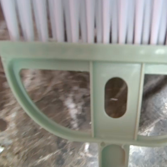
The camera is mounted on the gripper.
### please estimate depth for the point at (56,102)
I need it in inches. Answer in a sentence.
The point at (56,102) lies at roughly 4.9 inches from the camera.

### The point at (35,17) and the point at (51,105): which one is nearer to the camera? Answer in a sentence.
Of the point at (35,17) and the point at (51,105), the lower depth value goes to the point at (35,17).

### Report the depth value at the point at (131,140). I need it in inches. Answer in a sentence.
The range from the camera to the point at (131,140) is 2.6 inches.

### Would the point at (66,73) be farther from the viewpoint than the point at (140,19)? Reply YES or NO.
YES.

